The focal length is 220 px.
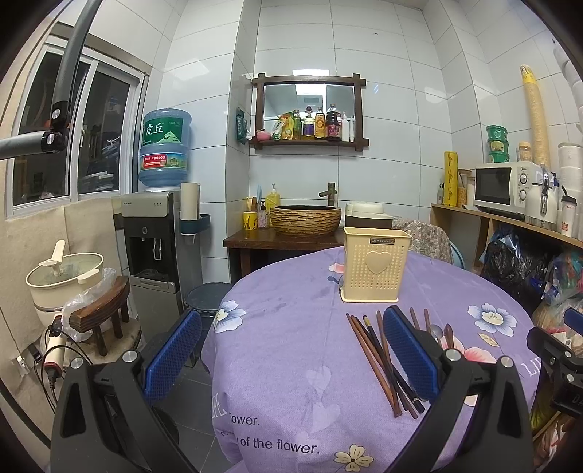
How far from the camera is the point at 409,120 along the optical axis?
123.8 cm

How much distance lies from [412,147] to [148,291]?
6.009ft

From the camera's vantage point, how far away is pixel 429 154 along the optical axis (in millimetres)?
1277

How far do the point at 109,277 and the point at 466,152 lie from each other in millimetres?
1893

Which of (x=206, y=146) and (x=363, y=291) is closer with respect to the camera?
(x=363, y=291)

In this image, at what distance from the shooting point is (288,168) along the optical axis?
55.62 inches

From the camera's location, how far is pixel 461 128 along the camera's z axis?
106.3cm

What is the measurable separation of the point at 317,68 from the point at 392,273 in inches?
59.89

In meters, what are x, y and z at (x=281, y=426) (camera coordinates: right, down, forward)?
(-0.012, 0.202, 0.188)

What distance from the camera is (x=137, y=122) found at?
34.34 inches

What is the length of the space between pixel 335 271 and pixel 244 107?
1186 mm

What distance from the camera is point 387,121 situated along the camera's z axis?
1263 millimetres

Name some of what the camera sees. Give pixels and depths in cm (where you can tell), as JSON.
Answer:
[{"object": "pot", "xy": [65, 276]}, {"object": "water dispenser", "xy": [153, 237]}, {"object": "chopsticks", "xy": [379, 360], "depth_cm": 28.7}, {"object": "stool", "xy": [102, 312]}, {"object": "utensil holder", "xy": [375, 269], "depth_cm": 44.5}, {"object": "sink counter", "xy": [284, 239], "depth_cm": 106.8}]

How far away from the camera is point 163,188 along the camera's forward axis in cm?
89.9

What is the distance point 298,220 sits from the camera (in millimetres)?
1050

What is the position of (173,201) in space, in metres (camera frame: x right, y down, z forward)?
(-0.511, -0.187, 0.854)

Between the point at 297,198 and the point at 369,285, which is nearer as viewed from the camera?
the point at 369,285

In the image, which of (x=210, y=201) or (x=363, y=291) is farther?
(x=210, y=201)
